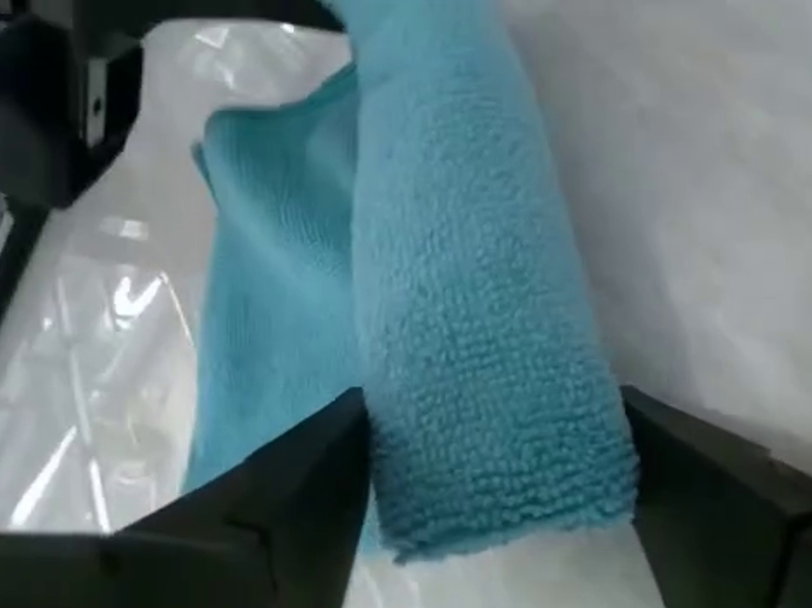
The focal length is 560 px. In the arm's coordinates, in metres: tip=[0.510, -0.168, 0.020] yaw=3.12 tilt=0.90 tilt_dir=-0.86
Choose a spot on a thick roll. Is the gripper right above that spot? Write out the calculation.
Thick roll: at (481, 311)
Where the gripper would land: (502, 413)
Offset right in the picture ≈ 0.009 m, ignoring height (the point only appears left of the landing spot because of the viewpoint)
Offset up in the picture ≈ 0.015 m
Picture right, in the arm's axes = (cos(yaw), sin(yaw)) = (cos(3.12), sin(3.12)) = (-1.000, 0.022)
Picture up, in the arm's axes = (-sin(yaw), cos(yaw)) = (-0.022, -1.000)
Move = offset right · picture right + offset up · picture up = 0.009 · (-1.000, 0.022) + 0.015 · (-0.022, -1.000) = (-0.009, -0.015) m
Target = tip + move = (0.510, -0.168) + (-0.009, -0.015) = (0.501, -0.183) m
Length of the move = √((-0.009)² + (-0.015)²) = 0.017 m
Lined up (within 0.02 m)? 0.017 < 0.02, so yes
